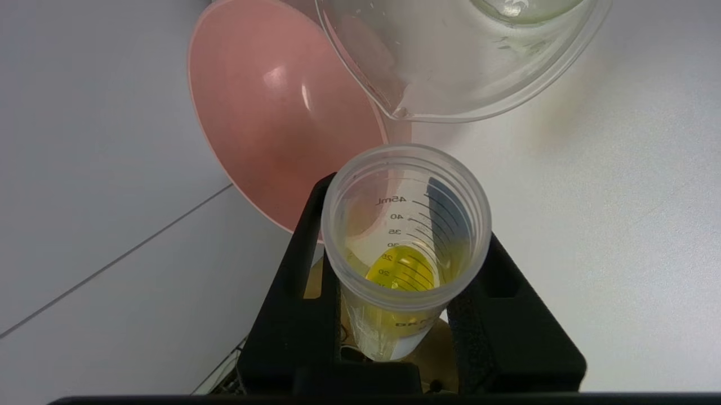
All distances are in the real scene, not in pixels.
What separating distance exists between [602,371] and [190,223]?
399 millimetres

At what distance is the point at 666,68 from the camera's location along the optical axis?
158 millimetres

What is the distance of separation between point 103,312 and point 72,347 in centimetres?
3.7

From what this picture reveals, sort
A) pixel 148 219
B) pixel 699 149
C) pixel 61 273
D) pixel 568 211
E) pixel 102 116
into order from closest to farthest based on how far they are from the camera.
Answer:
pixel 699 149, pixel 568 211, pixel 102 116, pixel 61 273, pixel 148 219

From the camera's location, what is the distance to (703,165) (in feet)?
0.553

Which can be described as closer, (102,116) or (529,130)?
(529,130)

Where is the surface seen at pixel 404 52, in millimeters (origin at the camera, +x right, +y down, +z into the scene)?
(29, -91, 222)

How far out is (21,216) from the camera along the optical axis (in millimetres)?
244

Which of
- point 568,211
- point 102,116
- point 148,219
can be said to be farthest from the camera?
point 148,219

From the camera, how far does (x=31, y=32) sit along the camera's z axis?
7.94 inches

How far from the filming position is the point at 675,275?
0.664 ft

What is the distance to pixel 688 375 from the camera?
23.2 centimetres

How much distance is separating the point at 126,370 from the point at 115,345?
0.188ft

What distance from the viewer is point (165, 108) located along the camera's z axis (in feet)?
0.976

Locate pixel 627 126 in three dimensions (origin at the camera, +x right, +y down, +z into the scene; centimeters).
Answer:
(13.3, -3.6, 17.7)

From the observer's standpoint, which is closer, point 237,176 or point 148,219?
point 237,176

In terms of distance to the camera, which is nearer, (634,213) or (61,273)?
(634,213)

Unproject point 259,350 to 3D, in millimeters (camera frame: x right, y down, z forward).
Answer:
(-18, 28, 68)

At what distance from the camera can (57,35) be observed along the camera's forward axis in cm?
21.2

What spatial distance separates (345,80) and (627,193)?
177 millimetres

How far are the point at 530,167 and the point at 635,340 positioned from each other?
0.141m

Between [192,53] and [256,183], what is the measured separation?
0.095 m

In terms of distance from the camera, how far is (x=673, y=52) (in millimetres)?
154
